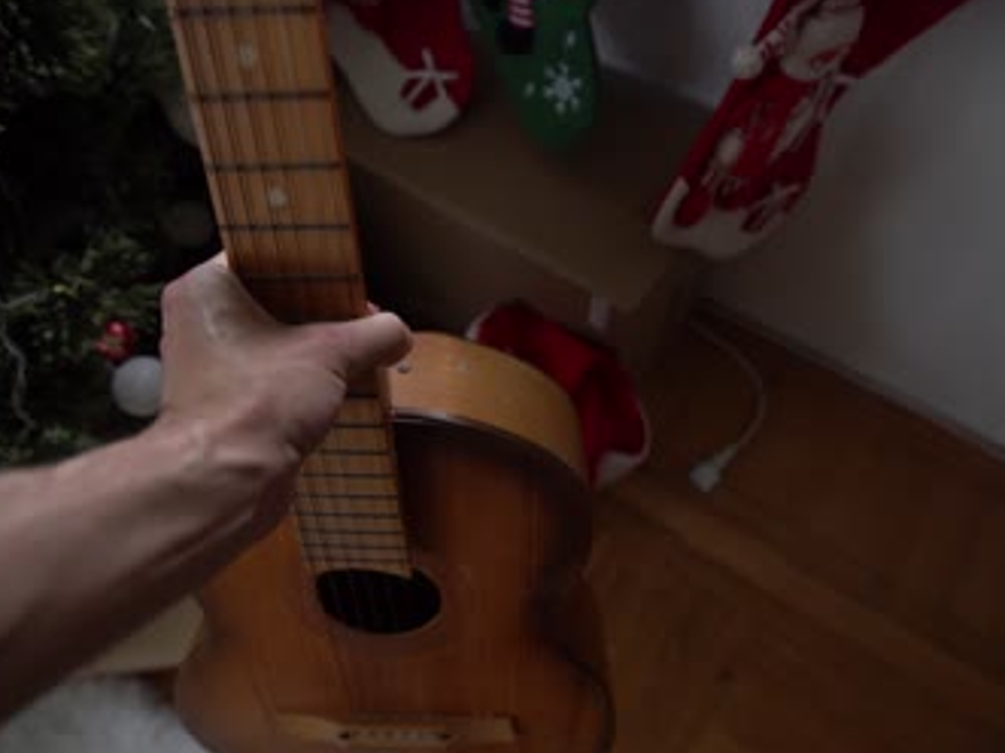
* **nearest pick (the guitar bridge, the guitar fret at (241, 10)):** the guitar fret
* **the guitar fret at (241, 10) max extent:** 59 mm
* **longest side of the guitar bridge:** 161 mm
